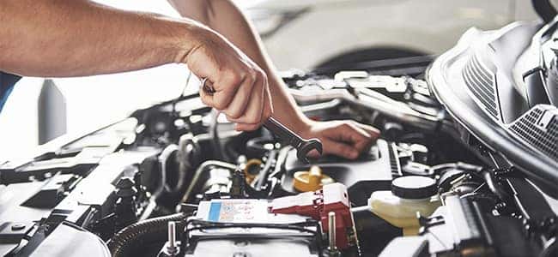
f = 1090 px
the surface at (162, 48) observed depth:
5 feet.
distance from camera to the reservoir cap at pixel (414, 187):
5 feet.
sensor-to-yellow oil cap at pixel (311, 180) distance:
6 feet.
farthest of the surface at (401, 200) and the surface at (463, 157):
The surface at (463, 157).
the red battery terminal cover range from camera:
5 feet.
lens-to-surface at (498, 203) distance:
5 feet.
